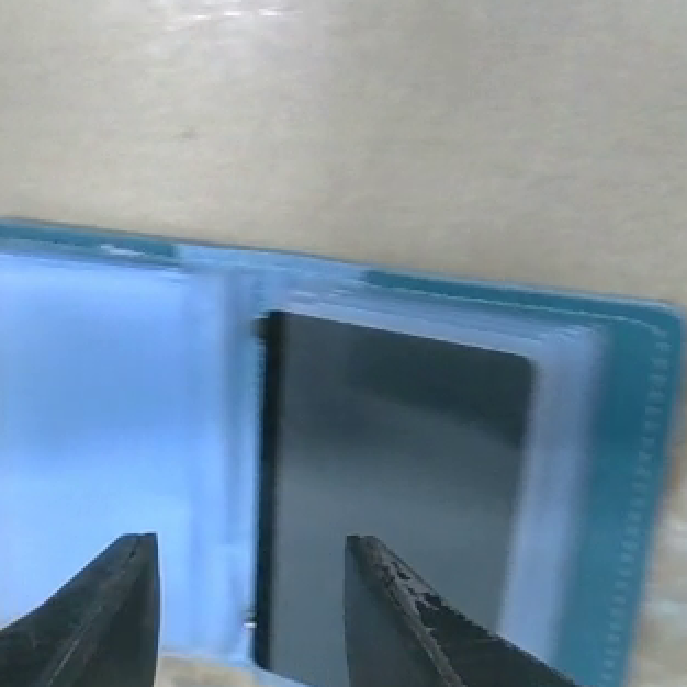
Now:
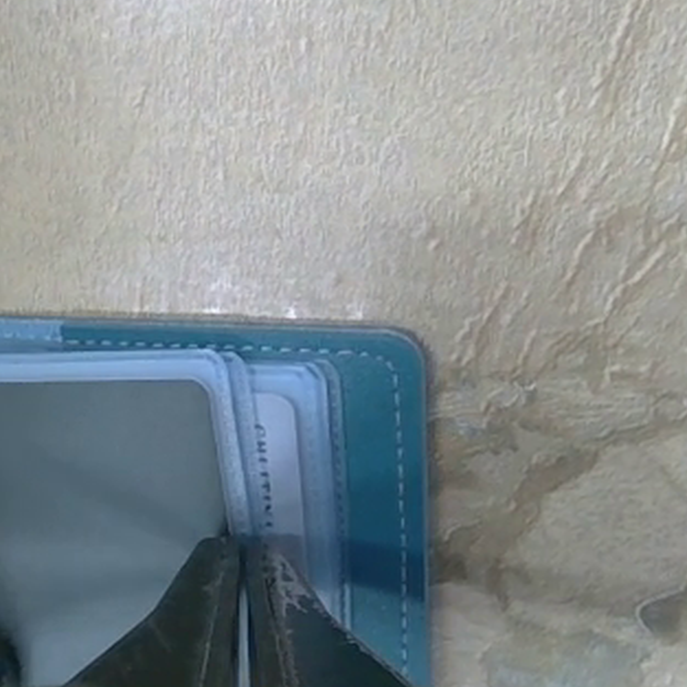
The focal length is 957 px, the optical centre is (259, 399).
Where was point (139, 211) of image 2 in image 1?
[391, 187]
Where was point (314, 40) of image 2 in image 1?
[556, 58]
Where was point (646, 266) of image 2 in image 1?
out of view
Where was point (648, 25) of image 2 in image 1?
out of view
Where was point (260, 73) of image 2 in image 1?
[507, 82]
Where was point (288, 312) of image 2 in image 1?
[505, 275]
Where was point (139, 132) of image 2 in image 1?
[401, 124]
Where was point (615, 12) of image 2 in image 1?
out of view
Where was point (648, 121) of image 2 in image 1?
out of view
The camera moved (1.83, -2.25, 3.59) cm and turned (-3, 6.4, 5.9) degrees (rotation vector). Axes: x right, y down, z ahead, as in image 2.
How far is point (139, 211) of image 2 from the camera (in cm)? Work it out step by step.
Match in image 1: (391, 187)
Lens distortion: small
Corrected for the turn = (391, 187) rotated by (3, -6.4, -5.9) degrees = (259, 129)
Disparity in x = 259 - 139 = 120 px
Pixels from centre = 259 - 259 = 0 px
Depth = (focal length × move right - pixels from centre × move ahead) / disparity = (957 × 1.83 - 0 × 3.59) / 120 = (1751.31 - 0) / 120 = 1751.31 / 120 = 14.6 cm
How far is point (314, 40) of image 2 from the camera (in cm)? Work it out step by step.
Match in image 1: (556, 58)
Lens distortion: small
Corrected for the turn = (556, 58) rotated by (3, -6.4, -5.9) degrees = (409, -13)
Disparity in x = 409 - 314 = 95 px
Pixels from centre = 409 - 259 = 150 px
Depth = (focal length × move right - pixels from centre × move ahead) / disparity = (957 × 1.83 - 150 × 3.59) / 95 = (1751.31 - 538.5) / 95 = 1212.81 / 95 = 12.8 cm
